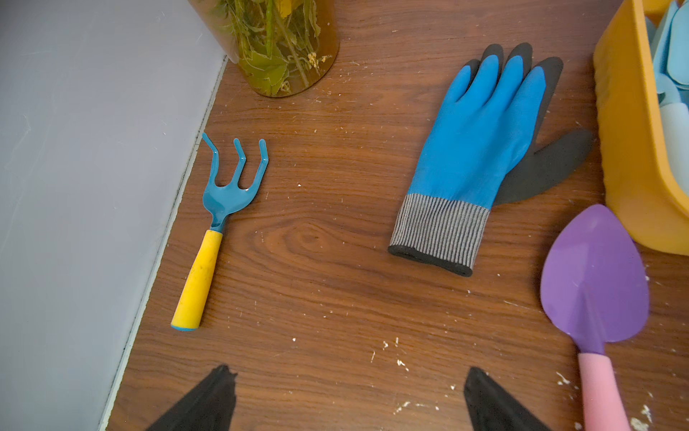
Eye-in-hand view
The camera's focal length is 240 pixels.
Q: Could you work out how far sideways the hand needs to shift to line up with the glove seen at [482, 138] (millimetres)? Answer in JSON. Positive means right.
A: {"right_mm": 137}
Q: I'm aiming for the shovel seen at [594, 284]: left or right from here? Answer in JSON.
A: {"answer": "right"}
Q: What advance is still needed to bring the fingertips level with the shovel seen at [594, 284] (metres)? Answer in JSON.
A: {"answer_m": 0.096}
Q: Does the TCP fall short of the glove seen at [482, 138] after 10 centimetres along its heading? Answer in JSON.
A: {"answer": true}
